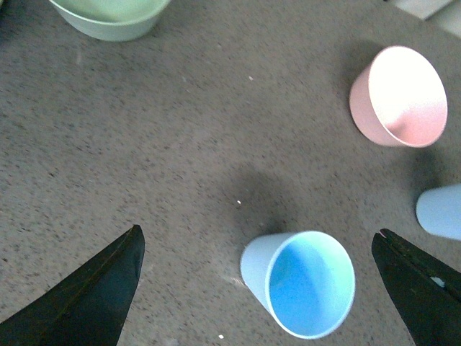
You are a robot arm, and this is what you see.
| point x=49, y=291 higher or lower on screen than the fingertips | Lower. |
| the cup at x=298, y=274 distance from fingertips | 0.19 m. |
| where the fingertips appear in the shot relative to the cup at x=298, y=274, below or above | Above. |
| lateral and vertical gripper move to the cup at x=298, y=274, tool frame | 0.05 m right and 0.14 m down. |
